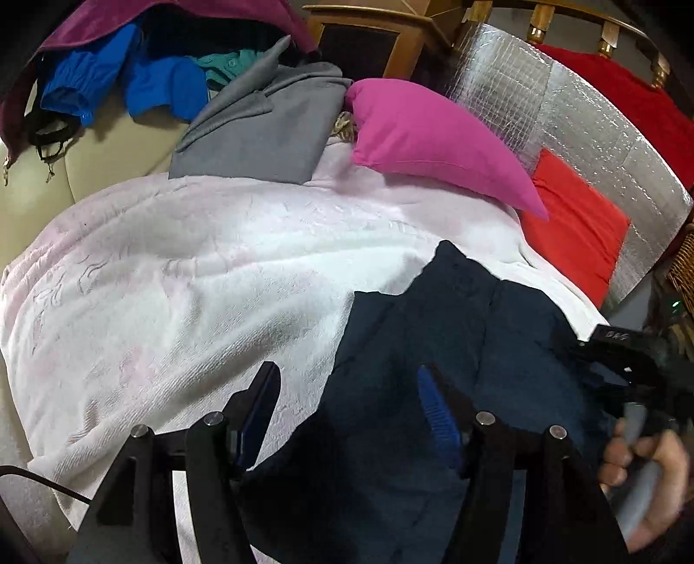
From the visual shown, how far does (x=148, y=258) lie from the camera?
0.214 m

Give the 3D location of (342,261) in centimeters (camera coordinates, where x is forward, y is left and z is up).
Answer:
(29.1, 0.4, 4.0)

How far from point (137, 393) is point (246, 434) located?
0.468ft

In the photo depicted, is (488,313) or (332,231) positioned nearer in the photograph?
(488,313)

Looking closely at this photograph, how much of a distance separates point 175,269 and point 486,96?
0.951 meters

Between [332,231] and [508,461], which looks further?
[332,231]

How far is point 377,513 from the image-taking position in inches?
3.87

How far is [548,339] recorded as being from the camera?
19.4cm

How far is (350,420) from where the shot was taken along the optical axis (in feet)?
0.438

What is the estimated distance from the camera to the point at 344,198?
1.391 feet

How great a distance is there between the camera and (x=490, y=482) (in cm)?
4.6

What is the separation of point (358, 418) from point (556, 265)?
0.688 metres

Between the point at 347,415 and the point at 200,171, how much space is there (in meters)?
0.417

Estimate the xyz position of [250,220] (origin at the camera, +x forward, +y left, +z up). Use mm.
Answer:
(305, 120, 97)

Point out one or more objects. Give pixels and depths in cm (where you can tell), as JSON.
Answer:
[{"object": "red cloth", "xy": [572, 226]}, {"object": "magenta pillow", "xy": [433, 143], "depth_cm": 32.1}, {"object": "grey garment", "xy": [260, 129], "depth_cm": 37.8}, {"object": "white-pink blanket", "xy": [195, 282], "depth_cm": 21.5}, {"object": "navy garment", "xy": [433, 347], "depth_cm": 17.1}]

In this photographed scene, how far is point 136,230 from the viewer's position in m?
0.248

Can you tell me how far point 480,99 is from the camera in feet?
1.984

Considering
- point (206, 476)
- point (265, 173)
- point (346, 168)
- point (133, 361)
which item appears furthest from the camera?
point (346, 168)
